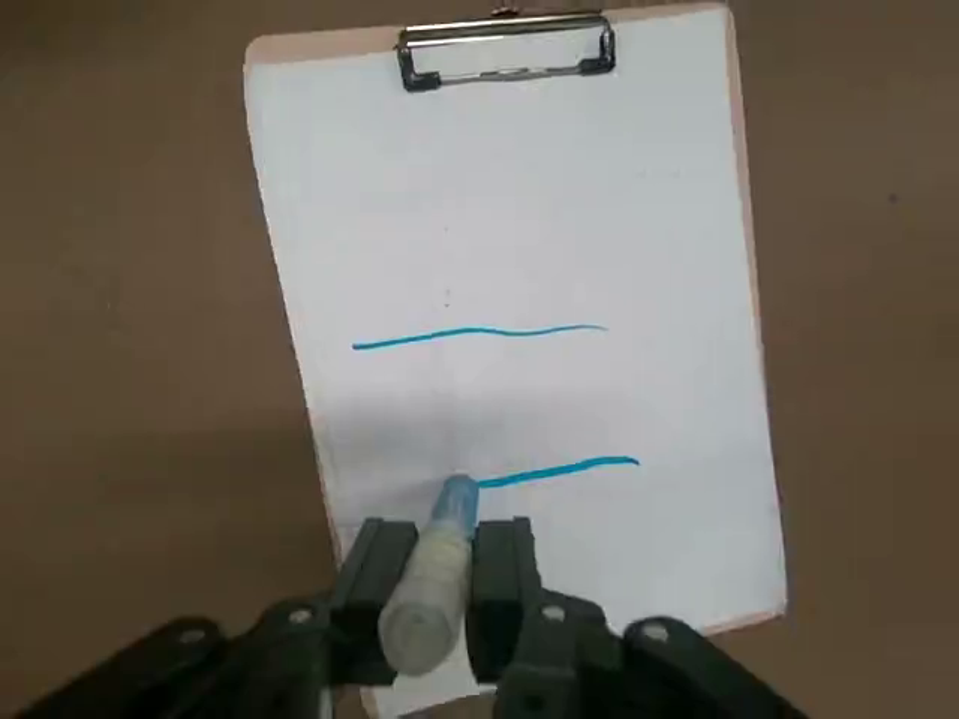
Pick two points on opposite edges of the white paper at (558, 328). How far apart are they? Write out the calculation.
Physical size ≈ 22.1 cm
Edges: (295, 353), (758, 310)
Size in pixels = √((758 - 295)² + (353 - 310)²) = 465 px
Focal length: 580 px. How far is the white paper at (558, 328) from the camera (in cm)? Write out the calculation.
Depth = focal length × physical size / size in pixels = 580 × 22.1 / 465 = 27.6 cm
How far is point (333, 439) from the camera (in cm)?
25.6
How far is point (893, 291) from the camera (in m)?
0.302
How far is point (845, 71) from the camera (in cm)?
28.5
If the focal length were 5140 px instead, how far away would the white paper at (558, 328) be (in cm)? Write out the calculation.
Depth = focal length × physical size / size in pixels = 5140 × 22.1 / 465 = 244.3 cm
